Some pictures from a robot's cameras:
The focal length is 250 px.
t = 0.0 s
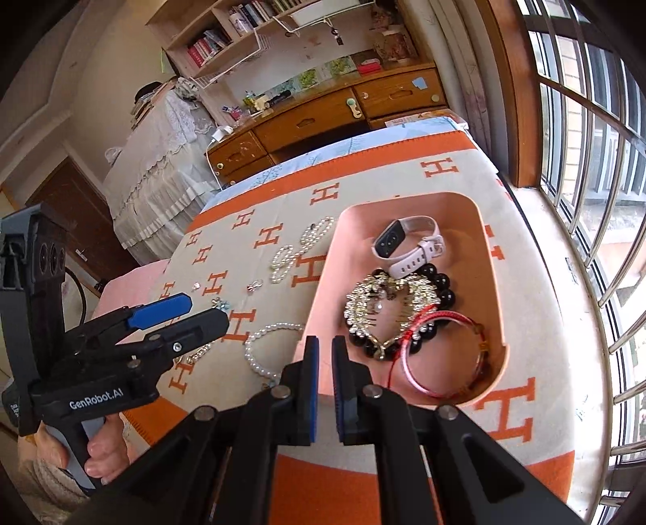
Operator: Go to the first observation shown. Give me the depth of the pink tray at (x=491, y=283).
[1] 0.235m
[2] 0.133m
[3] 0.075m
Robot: [2]
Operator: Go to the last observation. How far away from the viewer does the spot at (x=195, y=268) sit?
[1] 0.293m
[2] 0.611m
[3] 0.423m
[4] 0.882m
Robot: [3]
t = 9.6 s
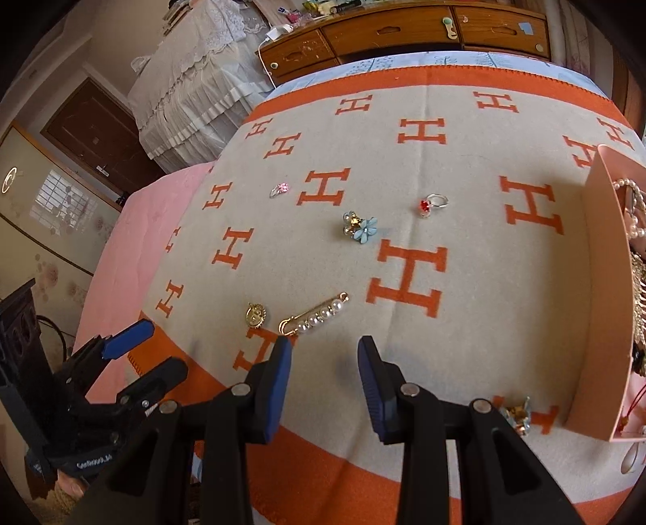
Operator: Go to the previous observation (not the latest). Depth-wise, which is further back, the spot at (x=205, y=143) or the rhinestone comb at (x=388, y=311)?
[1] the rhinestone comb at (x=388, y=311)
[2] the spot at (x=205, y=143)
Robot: [2]
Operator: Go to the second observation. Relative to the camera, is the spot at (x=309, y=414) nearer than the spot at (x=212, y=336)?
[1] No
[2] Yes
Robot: [2]
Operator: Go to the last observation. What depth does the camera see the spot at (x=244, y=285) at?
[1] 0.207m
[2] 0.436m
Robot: [1]
